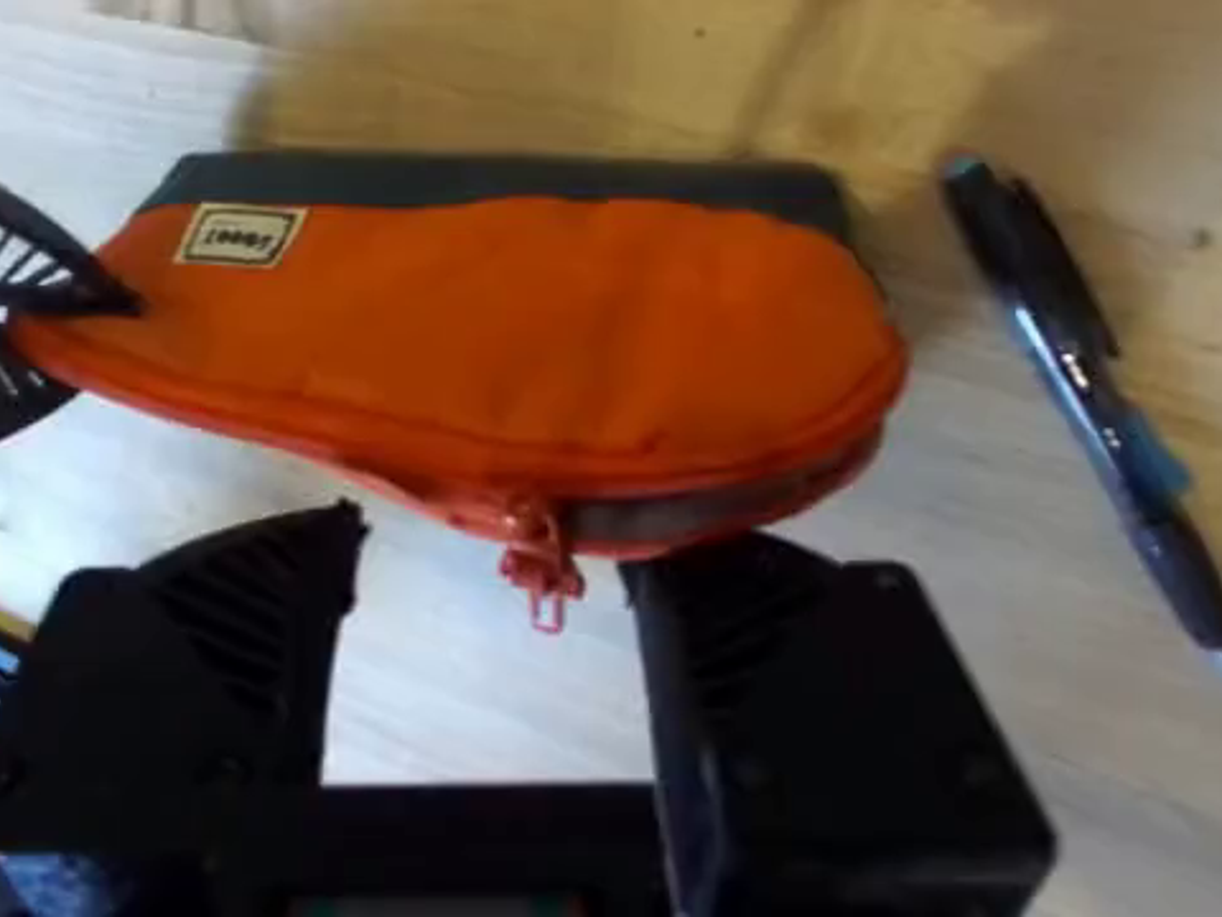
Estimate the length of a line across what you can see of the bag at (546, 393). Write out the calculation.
True span ≈ 19.0 cm
Endpoints: (68, 380), (892, 403)
Span in pixels = sqrt((892 - 68)^2 + (403 - 380)^2) = 824 px
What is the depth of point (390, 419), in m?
0.189
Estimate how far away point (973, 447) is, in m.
0.239
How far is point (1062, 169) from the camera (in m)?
0.211
